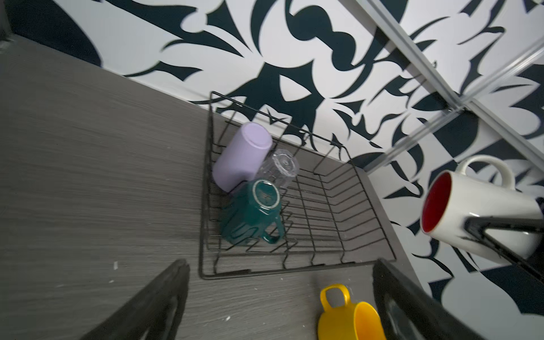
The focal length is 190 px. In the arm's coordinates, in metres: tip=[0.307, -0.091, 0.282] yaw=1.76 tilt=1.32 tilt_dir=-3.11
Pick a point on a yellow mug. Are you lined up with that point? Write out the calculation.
Yellow mug: pixel (350, 321)
Where the gripper would land if lowered vertically: (169, 336)
Gap right in the picture: about 0.258 m
Gap up in the picture: about 0.022 m
Picture right, in the arm's axes = (cos(yaw), sin(yaw)) = (cos(1.76), sin(1.76)) = (-0.188, 0.982)
Picture up, in the arm's axes = (-sin(yaw), cos(yaw)) = (-0.982, -0.188)
Move = gap right * picture right + gap up * picture up = 0.258 * (-0.188, 0.982) + 0.022 * (-0.982, -0.188) = (-0.070, 0.249) m
Target = tip + move = (0.307, -0.091) + (-0.070, 0.249) = (0.237, 0.158) m
Distance to move = sqrt((-0.070)^2 + 0.249^2) = 0.259 m
Lined up (within 0.02 m)? 0.259 >= 0.02, so no
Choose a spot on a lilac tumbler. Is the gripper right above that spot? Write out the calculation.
Lilac tumbler: pixel (237, 165)
Where the gripper would land if lowered vertically: (169, 336)
Gap right in the picture: about 0.015 m
Gap up in the picture: about 0.216 m
Picture right, in the arm's axes = (cos(yaw), sin(yaw)) = (cos(1.76), sin(1.76)) = (-0.188, 0.982)
Picture up, in the arm's axes = (-sin(yaw), cos(yaw)) = (-0.982, -0.188)
Move = gap right * picture right + gap up * picture up = 0.015 * (-0.188, 0.982) + 0.216 * (-0.982, -0.188) = (-0.215, -0.026) m
Target = tip + move = (0.307, -0.091) + (-0.215, -0.026) = (0.092, -0.117) m
Distance to move = sqrt((-0.215)^2 + (-0.026)^2) = 0.217 m
Lined up (within 0.02 m)? 0.217 >= 0.02, so no
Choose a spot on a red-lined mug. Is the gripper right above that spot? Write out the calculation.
Red-lined mug: pixel (459, 197)
Where the gripper would land if lowered vertically: (169, 336)
Gap right in the picture: about 0.213 m
Gap up in the picture: about 0.095 m
Picture right, in the arm's axes = (cos(yaw), sin(yaw)) = (cos(1.76), sin(1.76)) = (-0.188, 0.982)
Picture up, in the arm's axes = (-sin(yaw), cos(yaw)) = (-0.982, -0.188)
Move = gap right * picture right + gap up * picture up = 0.213 * (-0.188, 0.982) + 0.095 * (-0.982, -0.188) = (-0.133, 0.191) m
Target = tip + move = (0.307, -0.091) + (-0.133, 0.191) = (0.174, 0.100) m
Distance to move = sqrt((-0.133)^2 + 0.191^2) = 0.233 m
Lined up (within 0.02 m)? 0.233 >= 0.02, so no
